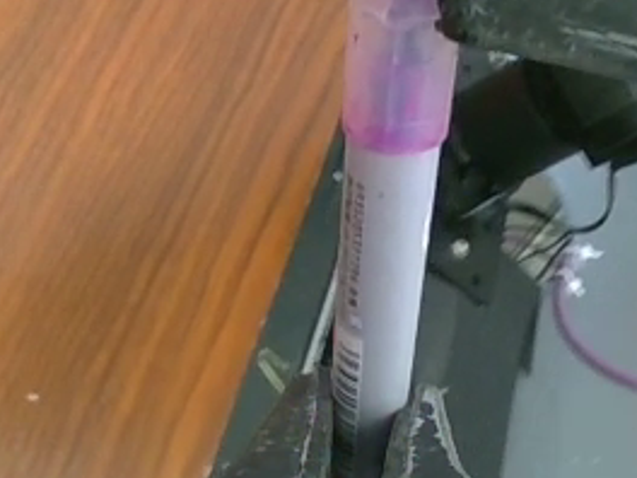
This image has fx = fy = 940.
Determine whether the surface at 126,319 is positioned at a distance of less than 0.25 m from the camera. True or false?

False

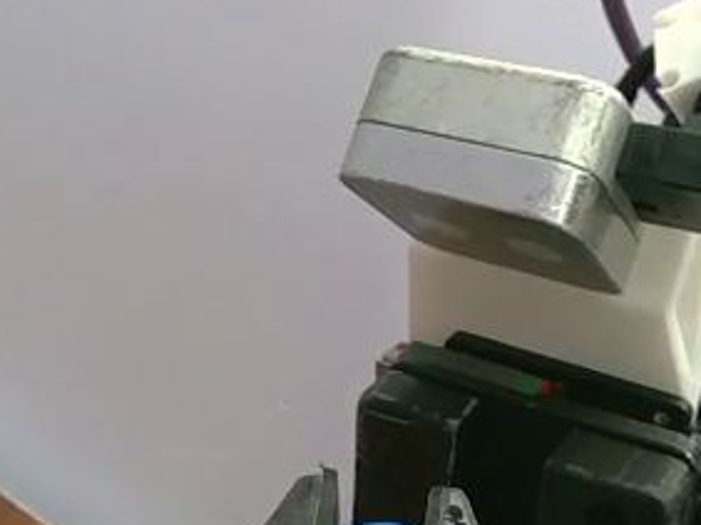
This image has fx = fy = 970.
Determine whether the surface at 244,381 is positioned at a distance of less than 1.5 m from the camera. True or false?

True

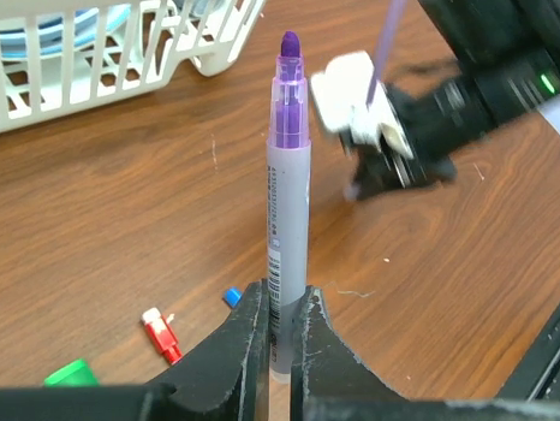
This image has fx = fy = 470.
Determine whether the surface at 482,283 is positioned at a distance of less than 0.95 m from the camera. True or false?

True

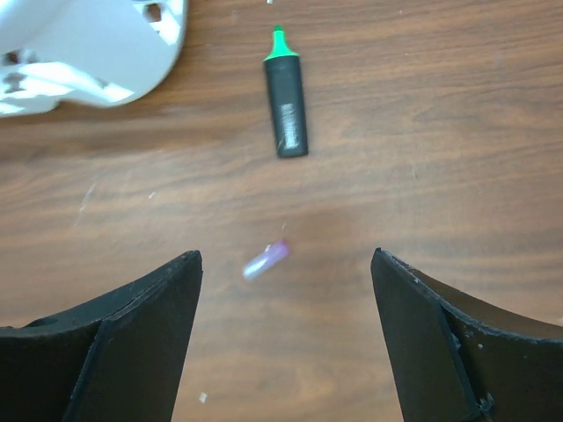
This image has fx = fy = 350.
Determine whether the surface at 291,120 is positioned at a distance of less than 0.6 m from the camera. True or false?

True

